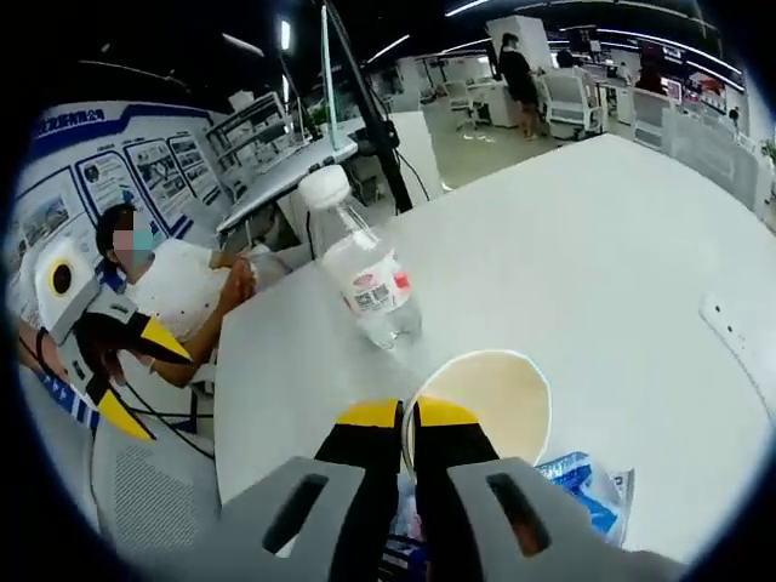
i need the depth for the paper cup -> 108 millimeters.
I need the width of the bottle. -> 45 millimeters.
